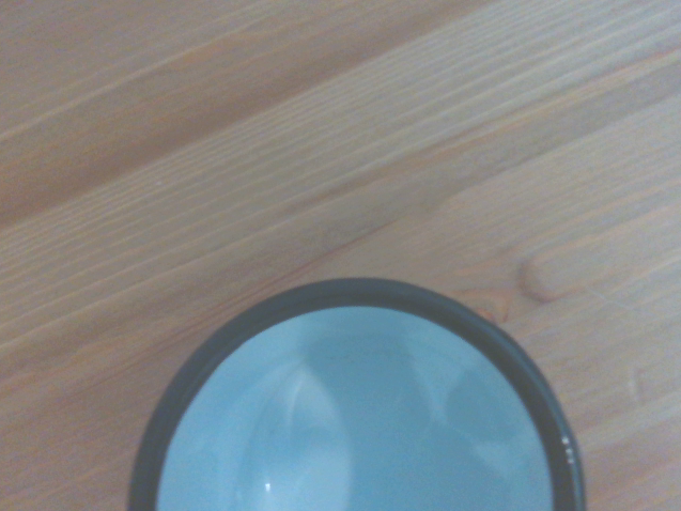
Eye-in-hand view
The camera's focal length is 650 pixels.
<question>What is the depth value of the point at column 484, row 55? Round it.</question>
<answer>0.23 metres, roughly.</answer>
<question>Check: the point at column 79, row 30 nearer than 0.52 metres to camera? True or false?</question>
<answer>true</answer>
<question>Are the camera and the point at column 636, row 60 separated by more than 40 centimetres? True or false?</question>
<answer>false</answer>
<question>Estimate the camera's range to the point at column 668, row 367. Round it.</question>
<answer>I'd estimate 0.20 metres.</answer>
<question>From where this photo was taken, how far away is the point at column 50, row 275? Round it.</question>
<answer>Looks like 0.23 metres.</answer>
